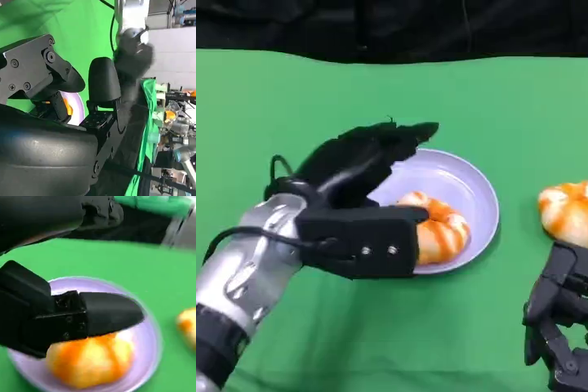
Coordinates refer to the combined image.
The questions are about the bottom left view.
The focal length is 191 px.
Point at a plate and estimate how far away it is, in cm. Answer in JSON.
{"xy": [149, 353], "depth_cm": 23.3}
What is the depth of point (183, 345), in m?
0.27
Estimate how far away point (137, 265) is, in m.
0.47
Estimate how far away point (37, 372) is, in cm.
19.2
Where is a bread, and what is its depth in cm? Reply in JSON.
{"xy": [92, 361], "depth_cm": 18.8}
